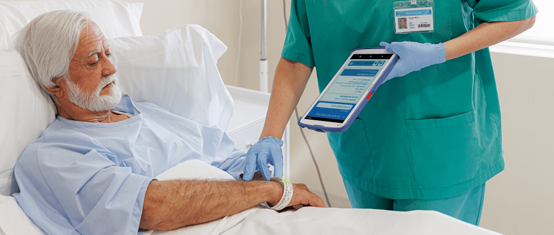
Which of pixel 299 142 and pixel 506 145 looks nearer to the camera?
pixel 506 145

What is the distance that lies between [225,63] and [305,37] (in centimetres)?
139

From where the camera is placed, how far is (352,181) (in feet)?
3.73

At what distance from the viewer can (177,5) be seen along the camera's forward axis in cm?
202

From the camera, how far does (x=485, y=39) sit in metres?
0.91

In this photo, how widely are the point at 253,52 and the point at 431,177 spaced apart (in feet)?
5.57

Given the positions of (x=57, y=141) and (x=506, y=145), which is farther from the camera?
(x=506, y=145)

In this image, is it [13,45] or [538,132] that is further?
[538,132]

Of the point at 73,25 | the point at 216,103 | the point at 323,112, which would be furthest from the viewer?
the point at 216,103

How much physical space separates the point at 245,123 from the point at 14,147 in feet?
2.82

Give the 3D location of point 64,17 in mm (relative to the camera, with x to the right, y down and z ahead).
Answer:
(-598, -281, 1124)

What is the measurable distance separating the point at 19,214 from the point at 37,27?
52cm

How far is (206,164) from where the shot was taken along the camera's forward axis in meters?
1.18

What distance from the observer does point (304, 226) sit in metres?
0.92

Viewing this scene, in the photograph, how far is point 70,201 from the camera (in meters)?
0.94

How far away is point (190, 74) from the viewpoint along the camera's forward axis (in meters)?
1.49

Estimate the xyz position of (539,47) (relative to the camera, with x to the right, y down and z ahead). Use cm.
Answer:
(121, -33, 185)

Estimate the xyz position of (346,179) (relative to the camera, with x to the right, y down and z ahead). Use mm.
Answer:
(202, 182, 1168)

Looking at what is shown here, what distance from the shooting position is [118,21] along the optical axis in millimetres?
1525

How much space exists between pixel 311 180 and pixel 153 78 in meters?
1.45

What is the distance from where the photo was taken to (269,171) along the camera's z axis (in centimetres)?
102

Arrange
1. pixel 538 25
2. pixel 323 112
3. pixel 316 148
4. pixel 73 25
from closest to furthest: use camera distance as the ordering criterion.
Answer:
pixel 323 112, pixel 73 25, pixel 538 25, pixel 316 148

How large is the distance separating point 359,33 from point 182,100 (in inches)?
29.3
